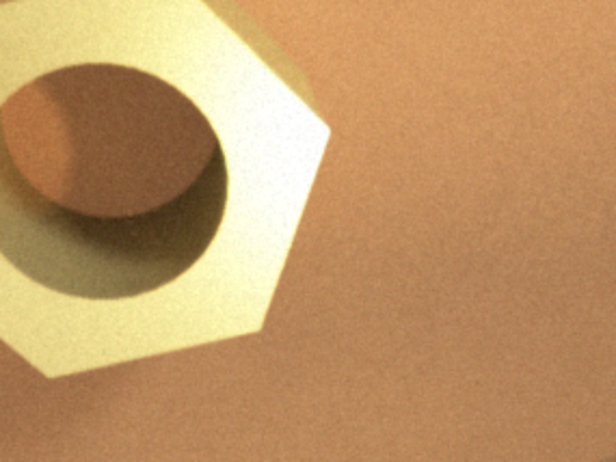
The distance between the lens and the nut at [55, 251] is 94 mm.
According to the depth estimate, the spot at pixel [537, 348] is 117 mm from the camera.
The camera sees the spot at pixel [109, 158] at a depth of 102 mm.
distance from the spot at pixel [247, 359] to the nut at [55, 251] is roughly 27 mm
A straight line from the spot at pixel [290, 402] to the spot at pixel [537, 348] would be 26 mm long.
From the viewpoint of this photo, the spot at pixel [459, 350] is 116 mm away.
